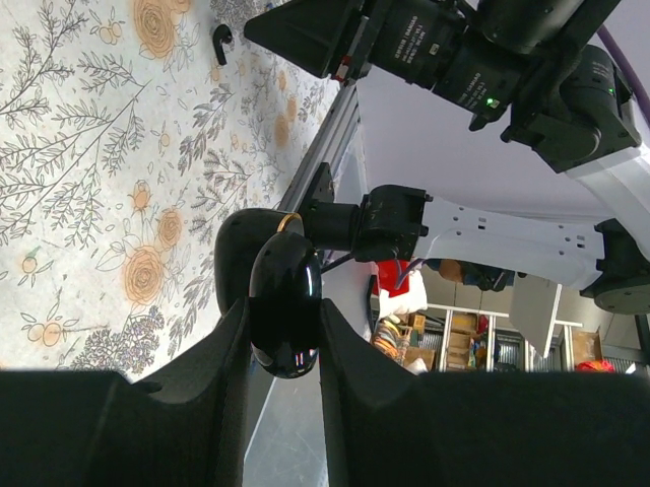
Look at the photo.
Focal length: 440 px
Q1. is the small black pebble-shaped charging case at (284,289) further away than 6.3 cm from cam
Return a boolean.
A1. true

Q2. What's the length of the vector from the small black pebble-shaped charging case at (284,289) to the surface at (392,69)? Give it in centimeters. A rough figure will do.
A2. 26 cm

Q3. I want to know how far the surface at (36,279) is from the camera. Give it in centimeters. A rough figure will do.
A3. 22 cm

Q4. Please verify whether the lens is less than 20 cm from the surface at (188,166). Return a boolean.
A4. false

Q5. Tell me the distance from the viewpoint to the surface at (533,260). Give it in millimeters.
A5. 493 mm

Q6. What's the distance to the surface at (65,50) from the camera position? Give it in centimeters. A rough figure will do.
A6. 22 cm

